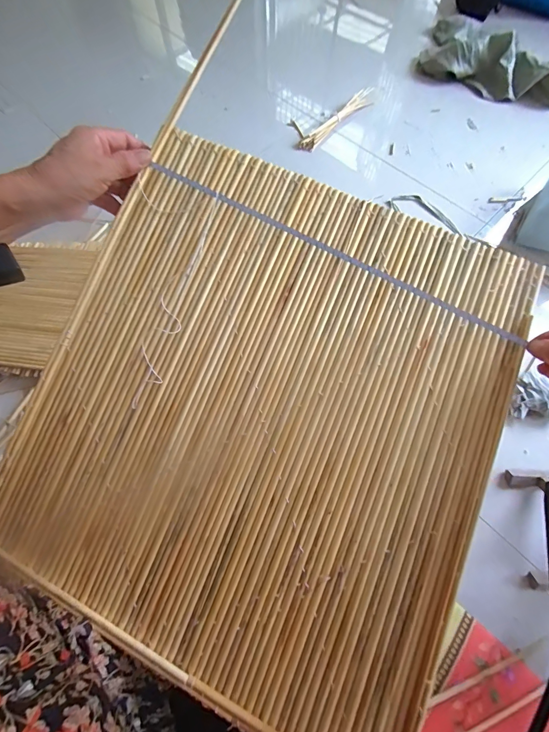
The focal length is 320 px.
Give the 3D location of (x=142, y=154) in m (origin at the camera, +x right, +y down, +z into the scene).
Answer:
(-0.143, -0.232, 0.331)

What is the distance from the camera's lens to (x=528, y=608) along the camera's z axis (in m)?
0.67

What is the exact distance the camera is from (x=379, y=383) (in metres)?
0.32

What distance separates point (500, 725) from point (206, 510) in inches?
29.05

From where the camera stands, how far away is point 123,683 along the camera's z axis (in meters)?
0.29

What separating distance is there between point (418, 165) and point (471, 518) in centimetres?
120.6

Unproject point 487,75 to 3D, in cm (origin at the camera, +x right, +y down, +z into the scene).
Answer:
(80.9, -111.2, 116.9)

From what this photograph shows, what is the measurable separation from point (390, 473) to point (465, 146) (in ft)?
4.33

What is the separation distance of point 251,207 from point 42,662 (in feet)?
1.39

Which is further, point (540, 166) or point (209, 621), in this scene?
point (540, 166)

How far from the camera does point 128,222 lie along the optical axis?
0.34m

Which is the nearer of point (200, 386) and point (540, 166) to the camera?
point (200, 386)

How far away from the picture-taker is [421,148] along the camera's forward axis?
110.1cm

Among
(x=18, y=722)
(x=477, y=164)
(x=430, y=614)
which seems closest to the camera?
(x=18, y=722)

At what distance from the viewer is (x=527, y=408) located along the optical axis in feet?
2.58

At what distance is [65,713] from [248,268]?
0.36 metres

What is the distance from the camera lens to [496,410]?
30.4 cm

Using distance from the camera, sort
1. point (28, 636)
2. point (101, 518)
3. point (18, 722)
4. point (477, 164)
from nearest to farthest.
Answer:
point (18, 722) < point (28, 636) < point (101, 518) < point (477, 164)

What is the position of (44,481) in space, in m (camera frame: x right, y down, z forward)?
(-0.235, 0.115, 0.325)

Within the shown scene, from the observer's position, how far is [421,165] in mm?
1083

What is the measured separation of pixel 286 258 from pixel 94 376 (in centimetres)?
23.9

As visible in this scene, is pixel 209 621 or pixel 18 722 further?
pixel 209 621

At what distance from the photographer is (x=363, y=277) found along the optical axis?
32.9cm
